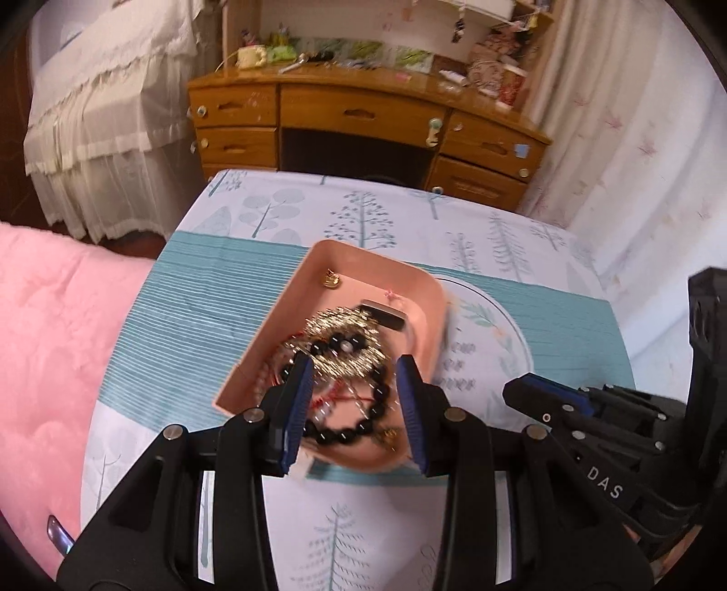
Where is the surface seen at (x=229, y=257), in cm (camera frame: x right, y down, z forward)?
(-14.1, -3.3, 28.8)

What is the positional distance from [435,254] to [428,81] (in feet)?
2.75

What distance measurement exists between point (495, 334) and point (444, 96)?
72.2cm

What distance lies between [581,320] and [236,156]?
1040 mm

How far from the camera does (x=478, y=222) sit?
0.38 meters

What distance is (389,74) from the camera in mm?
748

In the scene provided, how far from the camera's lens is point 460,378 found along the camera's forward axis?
0.23 m

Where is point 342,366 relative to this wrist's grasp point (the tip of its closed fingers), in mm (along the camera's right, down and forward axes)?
(-10, 22, 62)

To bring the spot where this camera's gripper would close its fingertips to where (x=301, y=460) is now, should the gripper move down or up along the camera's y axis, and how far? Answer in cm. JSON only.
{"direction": "down", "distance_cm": 8.0}

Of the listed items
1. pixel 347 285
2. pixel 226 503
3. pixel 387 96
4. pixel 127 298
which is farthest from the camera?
pixel 387 96

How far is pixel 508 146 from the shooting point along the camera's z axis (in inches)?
26.89

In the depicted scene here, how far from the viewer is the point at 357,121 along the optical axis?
2.351ft

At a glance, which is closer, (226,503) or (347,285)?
(226,503)

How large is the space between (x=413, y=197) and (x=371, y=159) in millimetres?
499

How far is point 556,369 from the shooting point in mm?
247

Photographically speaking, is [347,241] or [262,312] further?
[347,241]

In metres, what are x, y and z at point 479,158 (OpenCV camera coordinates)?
(0.379, -0.395, 0.739)

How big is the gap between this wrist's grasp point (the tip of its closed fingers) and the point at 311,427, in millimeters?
90

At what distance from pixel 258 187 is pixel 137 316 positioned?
0.24 metres

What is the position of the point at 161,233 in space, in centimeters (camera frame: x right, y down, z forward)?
(-88.0, -24.0, 102.6)

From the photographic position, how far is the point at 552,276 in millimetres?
337

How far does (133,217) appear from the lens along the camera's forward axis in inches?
38.50

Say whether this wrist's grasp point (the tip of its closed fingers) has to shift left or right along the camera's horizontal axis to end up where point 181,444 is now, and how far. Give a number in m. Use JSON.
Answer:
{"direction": "left", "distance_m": 0.050}

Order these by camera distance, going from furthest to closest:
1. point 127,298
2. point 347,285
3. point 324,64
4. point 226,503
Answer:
point 324,64 > point 127,298 > point 347,285 > point 226,503

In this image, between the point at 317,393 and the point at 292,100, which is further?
the point at 292,100

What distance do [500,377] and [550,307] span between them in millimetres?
142

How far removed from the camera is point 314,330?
218 mm
